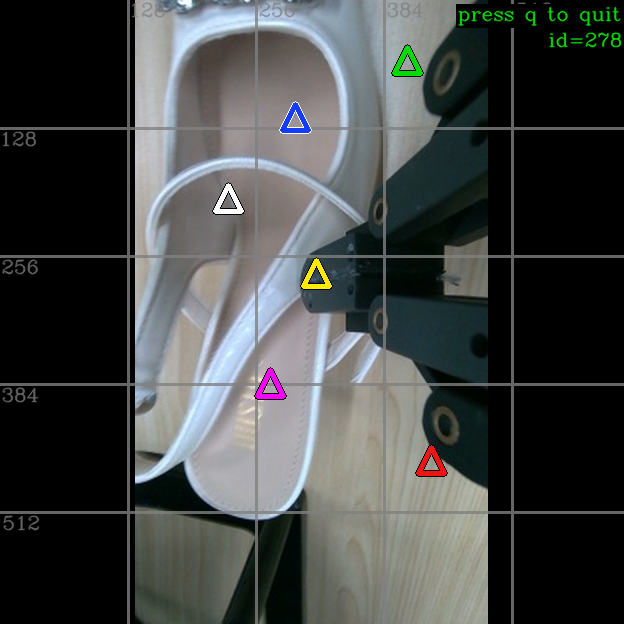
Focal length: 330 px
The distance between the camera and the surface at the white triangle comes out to 15.6 centimetres.
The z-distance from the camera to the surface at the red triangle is 17.8 centimetres.
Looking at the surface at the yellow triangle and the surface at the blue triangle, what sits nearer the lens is the surface at the yellow triangle.
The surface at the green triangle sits 12.4 centimetres from the camera.
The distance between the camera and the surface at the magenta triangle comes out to 14.1 centimetres.
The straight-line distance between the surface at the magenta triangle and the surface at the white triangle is 9.0 centimetres.
